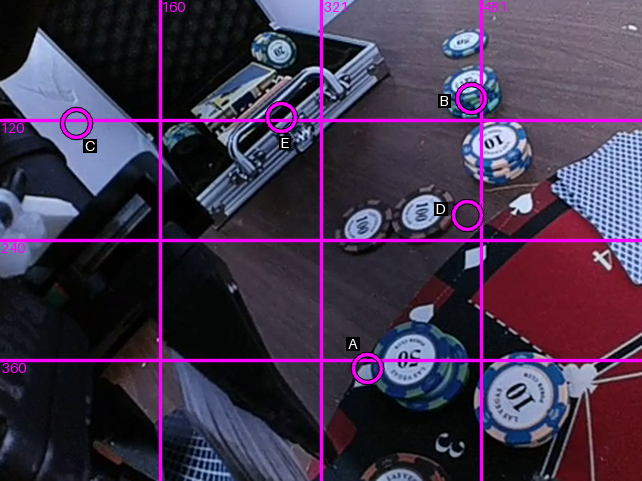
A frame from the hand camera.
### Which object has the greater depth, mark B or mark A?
mark B

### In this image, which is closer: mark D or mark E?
mark D

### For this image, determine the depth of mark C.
19.3 inches

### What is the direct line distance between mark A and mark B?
7.6 inches

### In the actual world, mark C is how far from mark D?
17.4 inches

